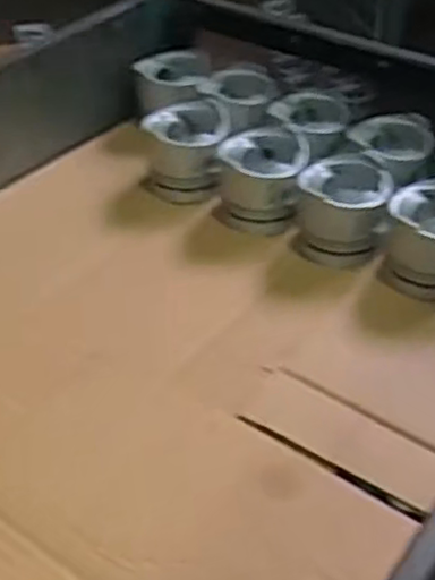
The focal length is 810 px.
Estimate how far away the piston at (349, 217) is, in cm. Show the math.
Edge pixels: (343, 154), (343, 268)
Real size: about 13.3 cm
Apparent size = 268 - 154 = 114 px
Distance from the camera = focal length * real size / apparent size = 810 * 13.3 / 114 = 94.5 cm
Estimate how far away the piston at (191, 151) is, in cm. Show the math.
Edge pixels: (187, 100), (187, 204)
Real size: about 13.3 cm
Apparent size = 204 - 100 = 104 px
Distance from the camera = focal length * real size / apparent size = 810 * 13.3 / 104 = 103.6 cm
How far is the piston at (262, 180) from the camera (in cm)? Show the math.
Edge pixels: (262, 126), (262, 235)
Real size: about 13.2 cm
Apparent size = 235 - 126 = 109 px
Distance from the camera = focal length * real size / apparent size = 810 * 13.2 / 109 = 98.1 cm
